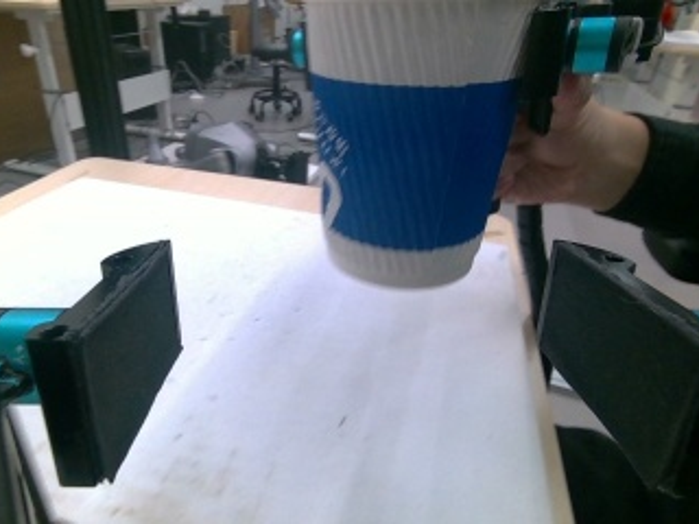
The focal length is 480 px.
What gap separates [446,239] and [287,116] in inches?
124.84

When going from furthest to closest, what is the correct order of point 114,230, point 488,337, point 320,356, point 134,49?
1. point 134,49
2. point 114,230
3. point 488,337
4. point 320,356

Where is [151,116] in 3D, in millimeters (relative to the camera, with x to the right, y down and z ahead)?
(-1190, -875, 2773)

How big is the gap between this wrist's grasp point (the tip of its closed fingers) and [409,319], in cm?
26.5

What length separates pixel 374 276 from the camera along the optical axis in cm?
16.9

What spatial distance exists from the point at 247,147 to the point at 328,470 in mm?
1806

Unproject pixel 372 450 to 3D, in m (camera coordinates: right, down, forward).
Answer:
(0.013, 0.105, 0.265)

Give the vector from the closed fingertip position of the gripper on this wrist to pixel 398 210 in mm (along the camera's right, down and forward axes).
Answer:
(14, -24, 38)

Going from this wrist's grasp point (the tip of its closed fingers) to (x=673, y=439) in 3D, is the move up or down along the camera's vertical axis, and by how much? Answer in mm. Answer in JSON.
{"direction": "down", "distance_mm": 19}

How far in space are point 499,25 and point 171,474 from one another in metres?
0.244

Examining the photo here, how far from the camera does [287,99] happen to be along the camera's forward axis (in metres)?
3.192

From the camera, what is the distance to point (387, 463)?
0.259 meters

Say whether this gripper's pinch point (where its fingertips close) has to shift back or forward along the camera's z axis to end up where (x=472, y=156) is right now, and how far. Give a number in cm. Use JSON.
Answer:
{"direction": "forward", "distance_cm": 3.2}

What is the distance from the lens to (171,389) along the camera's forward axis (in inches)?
11.30

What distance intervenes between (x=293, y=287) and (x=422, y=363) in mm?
127

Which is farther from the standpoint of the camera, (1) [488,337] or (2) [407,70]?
(1) [488,337]

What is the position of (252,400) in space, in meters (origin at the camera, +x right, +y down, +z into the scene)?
(-0.060, 0.085, 0.287)

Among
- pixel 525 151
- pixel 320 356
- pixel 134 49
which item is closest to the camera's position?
pixel 525 151

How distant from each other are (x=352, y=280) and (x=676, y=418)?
34.4 centimetres

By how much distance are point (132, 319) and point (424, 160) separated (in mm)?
96

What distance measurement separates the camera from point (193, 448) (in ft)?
0.833

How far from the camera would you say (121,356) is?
0.075 metres

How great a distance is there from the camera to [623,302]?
8.3 centimetres

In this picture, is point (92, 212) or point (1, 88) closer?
point (92, 212)

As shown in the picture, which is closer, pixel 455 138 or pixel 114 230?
pixel 455 138

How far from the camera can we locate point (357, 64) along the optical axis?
0.427 ft

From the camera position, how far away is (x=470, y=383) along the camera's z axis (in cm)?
31.7
